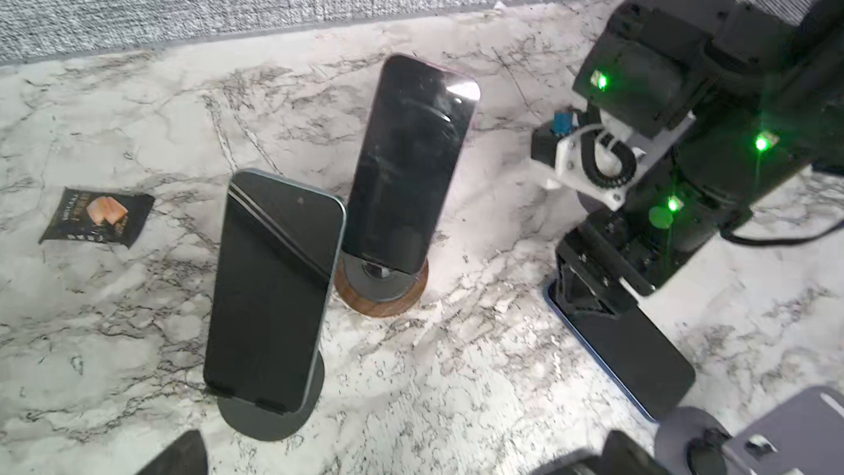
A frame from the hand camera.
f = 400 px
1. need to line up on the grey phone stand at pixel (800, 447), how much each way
11.0 inches to the right and 6.5 inches down in the tool frame.
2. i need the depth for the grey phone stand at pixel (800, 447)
10.8 inches from the camera.
